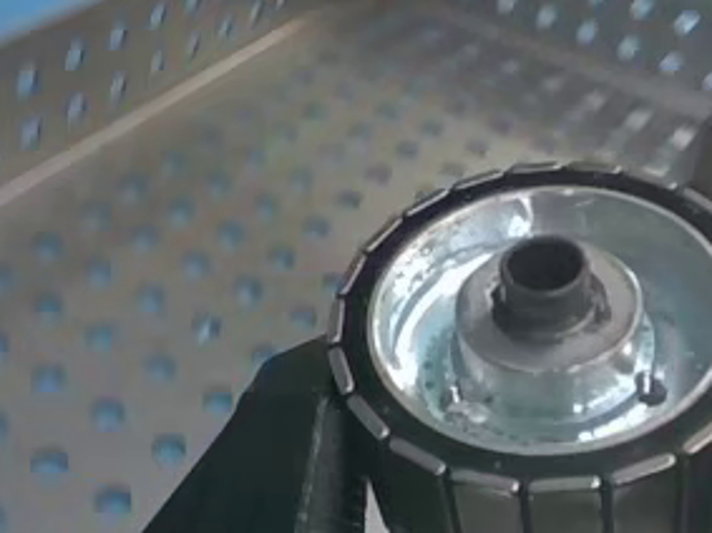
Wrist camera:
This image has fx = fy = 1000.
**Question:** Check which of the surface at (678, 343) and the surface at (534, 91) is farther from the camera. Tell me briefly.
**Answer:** I think the surface at (534, 91).

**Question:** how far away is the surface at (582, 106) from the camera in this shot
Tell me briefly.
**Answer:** I'd estimate 31.9 cm.

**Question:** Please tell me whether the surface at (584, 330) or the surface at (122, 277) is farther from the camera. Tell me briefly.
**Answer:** The surface at (122, 277) lies farther out.

